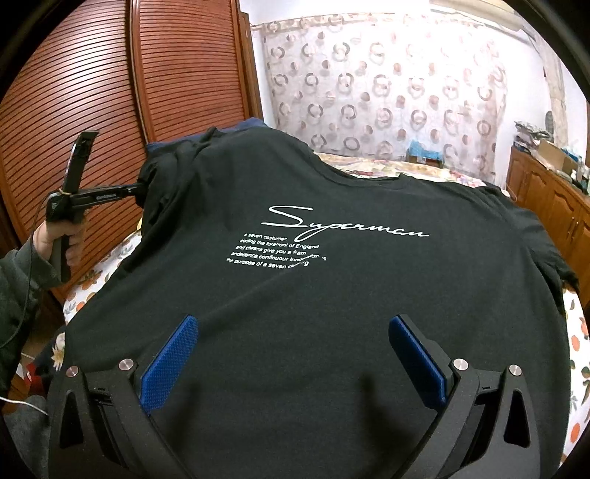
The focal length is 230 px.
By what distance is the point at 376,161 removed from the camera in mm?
1265

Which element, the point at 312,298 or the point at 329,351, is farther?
the point at 312,298

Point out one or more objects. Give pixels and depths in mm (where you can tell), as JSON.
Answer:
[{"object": "black T-shirt", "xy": [313, 295], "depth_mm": 205}, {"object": "bed", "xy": [575, 343]}]

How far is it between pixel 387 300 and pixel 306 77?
2.12 metres

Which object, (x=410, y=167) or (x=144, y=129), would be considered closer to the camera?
(x=144, y=129)

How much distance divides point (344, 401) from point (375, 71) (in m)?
2.08

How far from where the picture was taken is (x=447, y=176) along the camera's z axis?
1006mm

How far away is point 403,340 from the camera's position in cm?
9.3

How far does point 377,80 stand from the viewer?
1.39 m

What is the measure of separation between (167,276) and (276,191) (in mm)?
198

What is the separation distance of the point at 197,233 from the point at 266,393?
0.790 feet

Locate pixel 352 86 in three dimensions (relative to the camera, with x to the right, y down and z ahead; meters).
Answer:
(0.486, -1.392, 1.507)

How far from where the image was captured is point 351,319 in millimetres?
179

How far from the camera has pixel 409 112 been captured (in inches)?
56.93

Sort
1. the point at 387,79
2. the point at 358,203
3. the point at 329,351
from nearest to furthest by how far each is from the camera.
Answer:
the point at 329,351 < the point at 358,203 < the point at 387,79

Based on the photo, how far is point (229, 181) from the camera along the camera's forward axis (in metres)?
0.33

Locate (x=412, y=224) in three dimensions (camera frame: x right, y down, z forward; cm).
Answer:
(14.6, -3.7, 26.0)

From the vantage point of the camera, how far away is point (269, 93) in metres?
1.83
